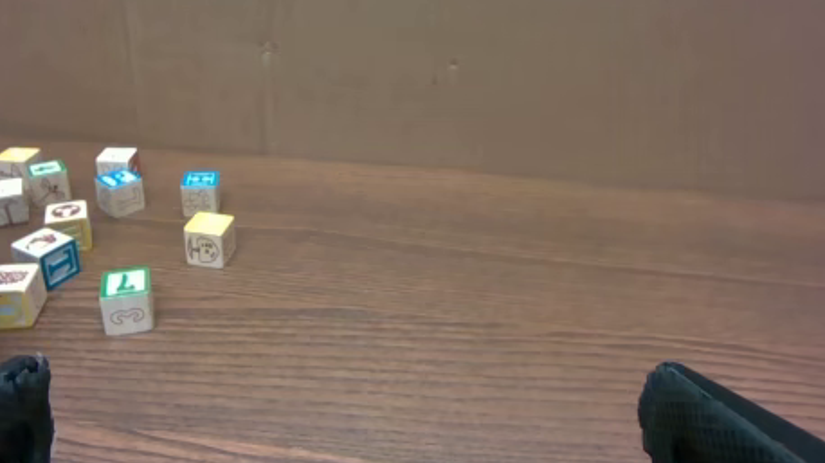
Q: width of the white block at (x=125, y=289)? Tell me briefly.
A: Looks like 32 mm.
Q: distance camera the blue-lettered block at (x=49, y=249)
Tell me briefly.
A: Maybe 408 mm.
